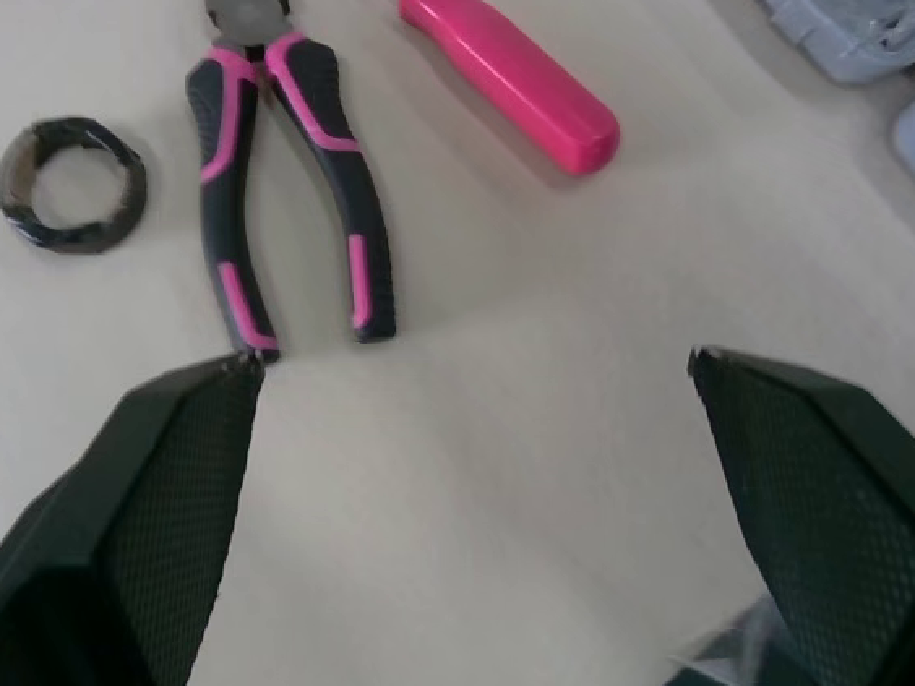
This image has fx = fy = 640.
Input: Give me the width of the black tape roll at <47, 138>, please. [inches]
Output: It's about 1.9in across.
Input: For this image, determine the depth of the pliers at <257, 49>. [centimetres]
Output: It's 20.8cm away.
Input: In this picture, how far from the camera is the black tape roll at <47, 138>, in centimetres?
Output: Roughly 20.6cm from the viewpoint.
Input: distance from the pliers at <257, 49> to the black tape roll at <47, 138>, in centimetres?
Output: About 7.4cm apart.
